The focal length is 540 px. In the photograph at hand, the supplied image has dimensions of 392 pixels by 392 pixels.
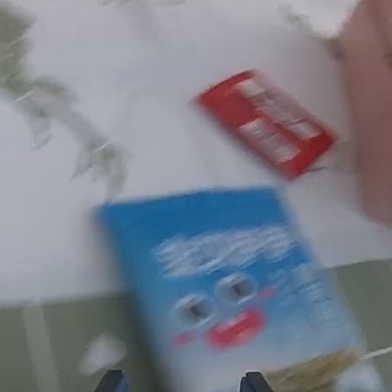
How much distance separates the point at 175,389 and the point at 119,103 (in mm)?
161

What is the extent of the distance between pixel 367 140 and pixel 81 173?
18.0cm

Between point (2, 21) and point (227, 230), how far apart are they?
191 millimetres

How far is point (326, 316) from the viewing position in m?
0.224

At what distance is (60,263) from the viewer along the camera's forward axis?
21.5 cm

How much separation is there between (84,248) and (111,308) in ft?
0.097

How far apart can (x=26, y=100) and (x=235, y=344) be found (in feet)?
0.529

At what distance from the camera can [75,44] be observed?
309mm

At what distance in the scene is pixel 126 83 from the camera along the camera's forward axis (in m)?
0.302

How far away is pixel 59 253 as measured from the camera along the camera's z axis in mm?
219

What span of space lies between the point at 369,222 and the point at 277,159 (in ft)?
0.212

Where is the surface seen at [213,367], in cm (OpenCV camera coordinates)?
(0.7, 6.4, 19.4)

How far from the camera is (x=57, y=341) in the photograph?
0.635 ft

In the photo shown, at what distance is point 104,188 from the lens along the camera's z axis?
24.8cm

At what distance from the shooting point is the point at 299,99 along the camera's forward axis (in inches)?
13.92

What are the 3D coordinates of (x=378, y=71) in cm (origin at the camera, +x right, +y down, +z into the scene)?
(12.2, -8.5, 34.1)

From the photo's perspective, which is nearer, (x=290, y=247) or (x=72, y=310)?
(x=72, y=310)

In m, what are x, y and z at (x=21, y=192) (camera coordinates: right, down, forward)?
(-0.077, -0.002, 0.230)

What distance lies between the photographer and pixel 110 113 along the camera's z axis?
0.921 feet

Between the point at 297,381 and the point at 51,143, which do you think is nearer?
the point at 297,381
